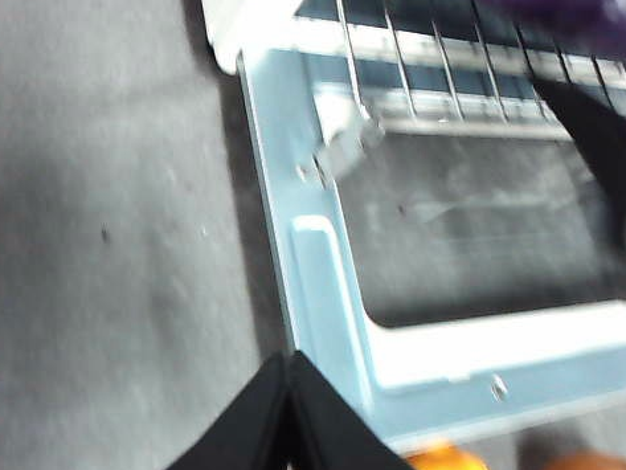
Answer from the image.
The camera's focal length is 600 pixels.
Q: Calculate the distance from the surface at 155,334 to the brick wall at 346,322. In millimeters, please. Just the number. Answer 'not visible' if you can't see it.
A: not visible
